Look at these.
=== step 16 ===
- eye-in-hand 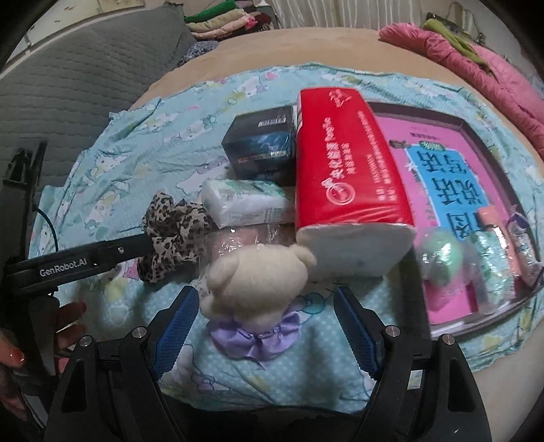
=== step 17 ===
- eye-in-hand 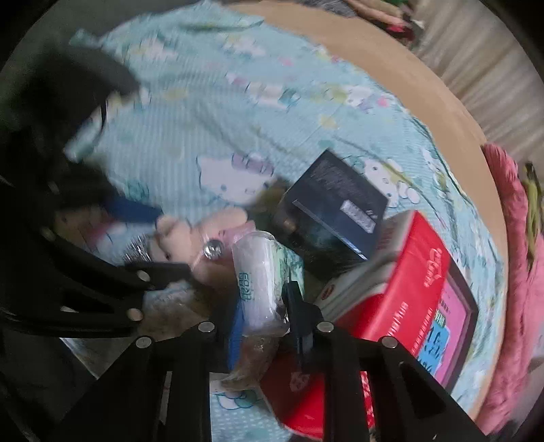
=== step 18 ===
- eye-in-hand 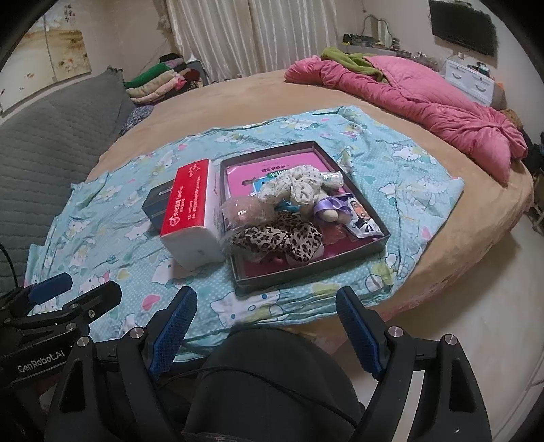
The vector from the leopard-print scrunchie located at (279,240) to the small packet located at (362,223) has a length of 5 inches.
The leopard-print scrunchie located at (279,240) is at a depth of 10 inches.
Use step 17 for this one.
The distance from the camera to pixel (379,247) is 5 inches.
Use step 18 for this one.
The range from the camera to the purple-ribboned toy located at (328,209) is 10 inches.
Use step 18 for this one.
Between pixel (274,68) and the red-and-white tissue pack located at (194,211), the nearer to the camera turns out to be the red-and-white tissue pack located at (194,211).
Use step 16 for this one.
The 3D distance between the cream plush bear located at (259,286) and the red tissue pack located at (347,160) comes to 4 inches.
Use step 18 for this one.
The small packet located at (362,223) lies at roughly 11 inches from the camera.
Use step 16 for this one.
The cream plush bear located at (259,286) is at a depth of 4 inches.
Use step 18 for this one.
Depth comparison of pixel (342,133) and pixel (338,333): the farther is pixel (342,133).
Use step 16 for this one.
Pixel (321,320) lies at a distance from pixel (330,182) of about 4 inches.
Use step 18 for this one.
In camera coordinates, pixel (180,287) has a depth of 12 inches.
